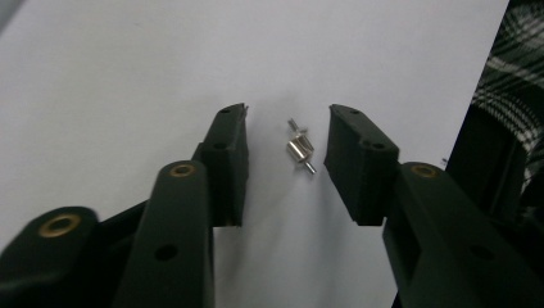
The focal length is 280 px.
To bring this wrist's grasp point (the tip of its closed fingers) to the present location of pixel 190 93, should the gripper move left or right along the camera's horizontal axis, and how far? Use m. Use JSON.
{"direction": "left", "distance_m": 0.040}

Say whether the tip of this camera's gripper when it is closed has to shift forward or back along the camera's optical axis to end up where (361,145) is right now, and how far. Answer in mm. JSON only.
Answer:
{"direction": "back", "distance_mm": 27}

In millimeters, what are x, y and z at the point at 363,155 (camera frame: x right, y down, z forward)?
(26, 1, 79)

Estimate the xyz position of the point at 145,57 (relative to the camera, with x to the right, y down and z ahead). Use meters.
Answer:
(-0.054, -0.042, 0.119)

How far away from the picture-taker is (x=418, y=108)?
0.14 meters

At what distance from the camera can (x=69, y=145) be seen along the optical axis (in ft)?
0.36

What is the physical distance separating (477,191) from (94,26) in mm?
193

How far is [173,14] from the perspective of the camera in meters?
0.12

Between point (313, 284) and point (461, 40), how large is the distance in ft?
0.47

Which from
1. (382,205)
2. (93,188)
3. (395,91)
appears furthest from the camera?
(395,91)

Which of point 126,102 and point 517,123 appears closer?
point 126,102

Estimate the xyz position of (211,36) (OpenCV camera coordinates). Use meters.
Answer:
(-0.027, -0.053, 0.124)

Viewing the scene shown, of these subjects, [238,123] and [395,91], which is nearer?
[238,123]

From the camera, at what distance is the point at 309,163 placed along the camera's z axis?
0.408ft

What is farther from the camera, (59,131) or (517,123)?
(517,123)

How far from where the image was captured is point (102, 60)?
11.6 centimetres

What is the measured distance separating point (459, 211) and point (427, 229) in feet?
0.03

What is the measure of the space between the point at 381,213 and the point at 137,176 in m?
0.09

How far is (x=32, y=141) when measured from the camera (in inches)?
4.31

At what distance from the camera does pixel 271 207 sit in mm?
120

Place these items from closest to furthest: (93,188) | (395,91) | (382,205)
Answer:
(382,205) → (93,188) → (395,91)

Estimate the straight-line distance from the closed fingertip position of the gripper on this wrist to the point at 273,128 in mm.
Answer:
18

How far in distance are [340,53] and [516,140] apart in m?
0.10

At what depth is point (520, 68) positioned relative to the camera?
0.16 meters

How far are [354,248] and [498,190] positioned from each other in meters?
0.08

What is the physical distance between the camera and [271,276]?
117 mm

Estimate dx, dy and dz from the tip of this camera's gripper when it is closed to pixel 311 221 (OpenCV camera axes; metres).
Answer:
(0.012, 0.034, 0.015)
